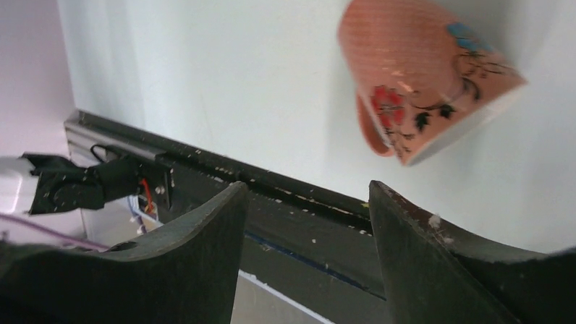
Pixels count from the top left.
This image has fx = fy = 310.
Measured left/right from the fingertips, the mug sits 0.065 meters to the right.
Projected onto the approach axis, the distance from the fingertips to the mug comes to 0.044 meters.
